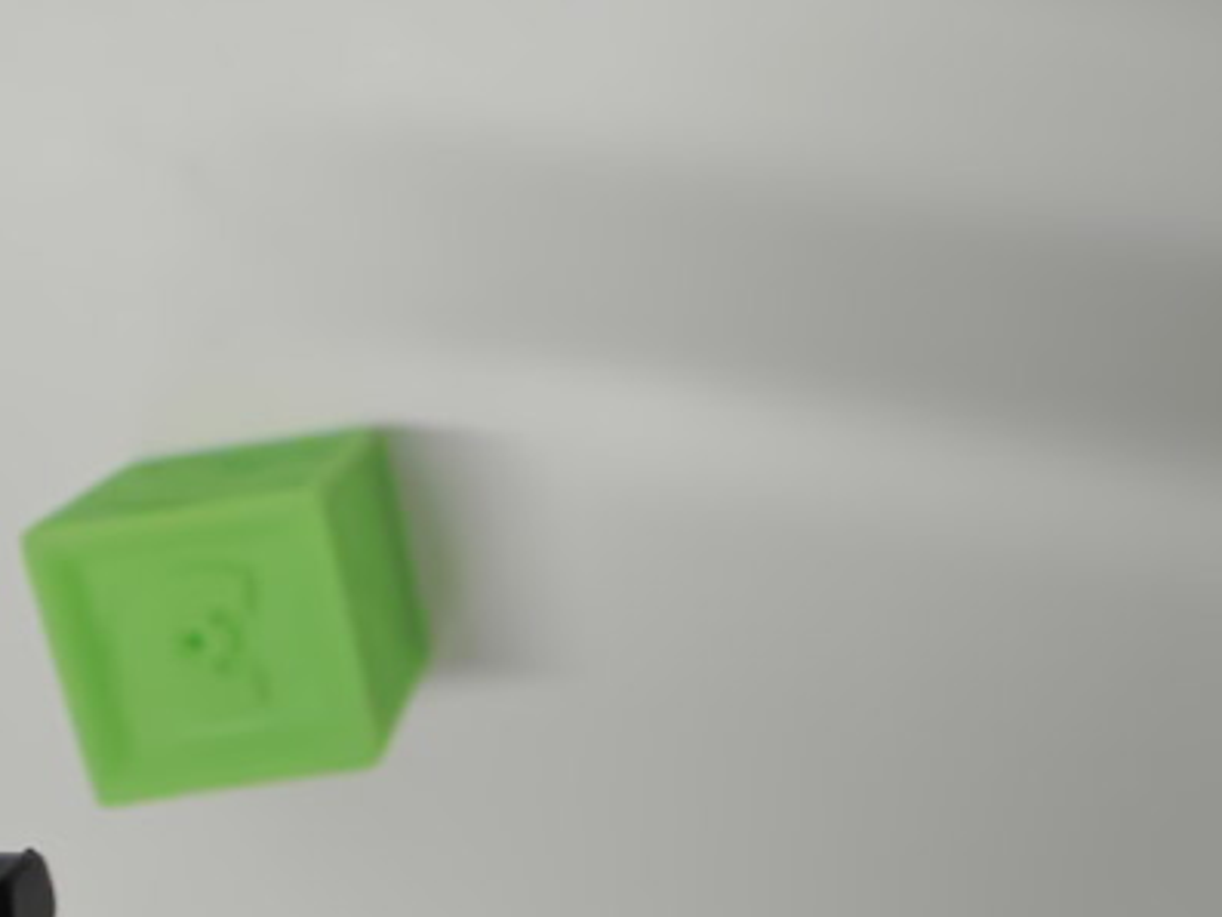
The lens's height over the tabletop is 32.1 centimeters.
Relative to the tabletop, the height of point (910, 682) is 0.0 centimeters.
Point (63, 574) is 5.2 centimeters above the tabletop.
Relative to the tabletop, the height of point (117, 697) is 5.1 centimeters.
